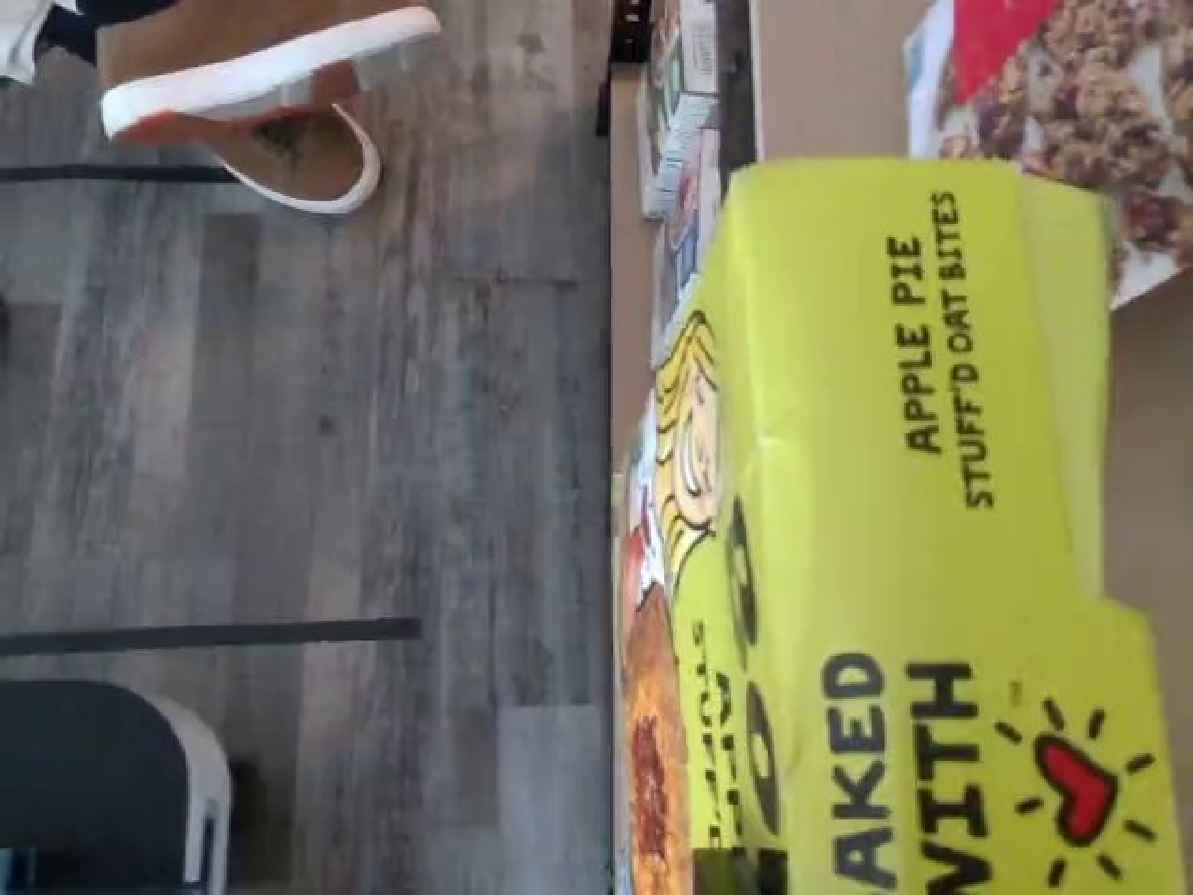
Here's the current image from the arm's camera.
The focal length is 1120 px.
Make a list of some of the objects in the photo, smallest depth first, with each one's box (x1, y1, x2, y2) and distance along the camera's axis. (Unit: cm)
- granola box: [906, 0, 1193, 308], 26.8 cm
- granola box: [638, 0, 718, 218], 89.6 cm
- brown shoe: [99, 0, 440, 142], 99.2 cm
- brown shoe: [205, 106, 382, 214], 109.3 cm

